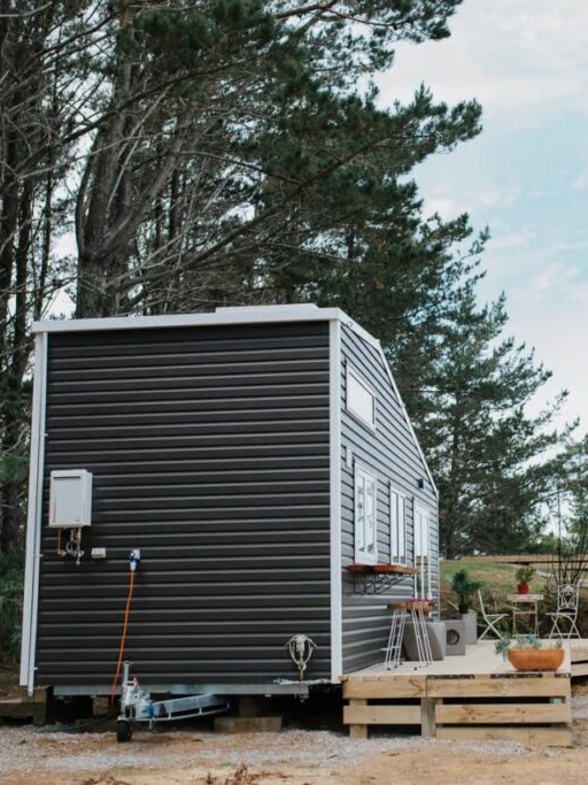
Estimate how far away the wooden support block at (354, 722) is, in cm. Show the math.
Opposite edges: (354, 700), (357, 739)
Actual span ≈ 30.2 cm
Span in the image = √((357 − 354)² + (739 − 700)²) = 39 px
Focal length ≈ 1110 px
Depth = focal length × actual span / span in the image = 1110 × 30.2 / 39 = 859.5 cm
